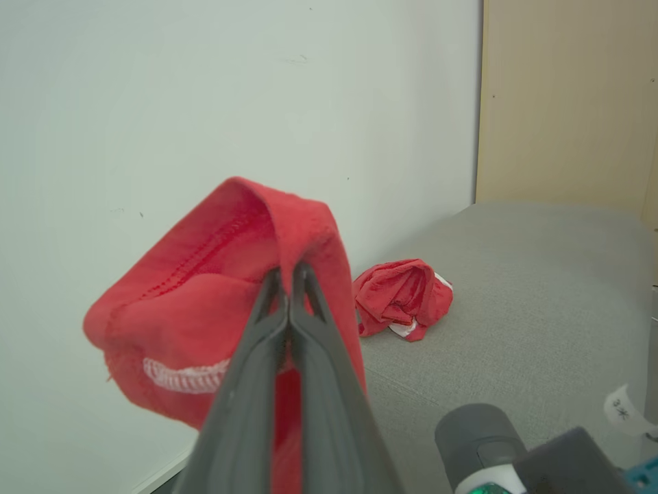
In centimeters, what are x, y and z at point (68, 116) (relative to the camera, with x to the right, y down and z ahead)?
(-38.6, -19.7, 44.3)

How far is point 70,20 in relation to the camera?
0.427 meters

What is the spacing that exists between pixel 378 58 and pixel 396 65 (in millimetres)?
98

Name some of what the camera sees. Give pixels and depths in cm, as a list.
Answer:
- wooden panel [566,103]: 129.0 cm

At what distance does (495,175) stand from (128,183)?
4.758 feet

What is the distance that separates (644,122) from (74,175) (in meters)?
1.633

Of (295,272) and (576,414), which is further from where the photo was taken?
(576,414)

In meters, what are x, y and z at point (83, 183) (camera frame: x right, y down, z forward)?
(-0.382, -0.101, 0.469)

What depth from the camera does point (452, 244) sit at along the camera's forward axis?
36.32 inches

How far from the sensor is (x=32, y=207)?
422 millimetres

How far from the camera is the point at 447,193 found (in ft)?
4.772

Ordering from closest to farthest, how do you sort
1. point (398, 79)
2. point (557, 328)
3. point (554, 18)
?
point (557, 328)
point (398, 79)
point (554, 18)

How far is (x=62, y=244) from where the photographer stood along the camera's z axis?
45.5 centimetres

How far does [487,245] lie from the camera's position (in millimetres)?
882

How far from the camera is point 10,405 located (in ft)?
1.363

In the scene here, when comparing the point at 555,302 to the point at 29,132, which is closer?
the point at 29,132

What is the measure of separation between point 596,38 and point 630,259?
0.847m

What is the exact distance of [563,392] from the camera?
45.9cm
